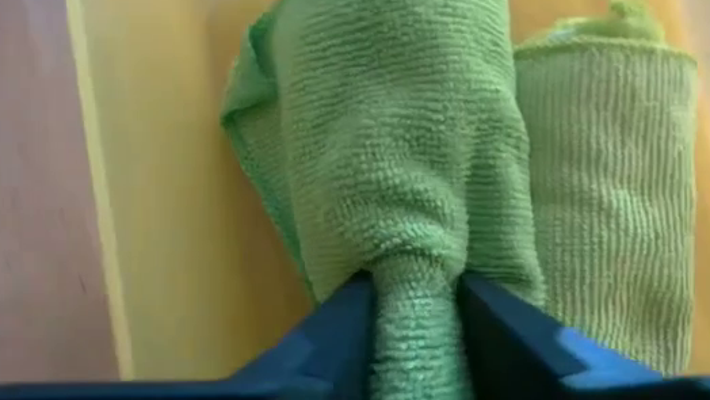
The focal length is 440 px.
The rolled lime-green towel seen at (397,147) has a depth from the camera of 9.7 centimeters.
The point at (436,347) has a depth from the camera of 8.6 centimeters.
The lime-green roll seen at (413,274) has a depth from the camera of 8.9 centimeters.
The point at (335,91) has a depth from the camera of 10.4 centimeters.
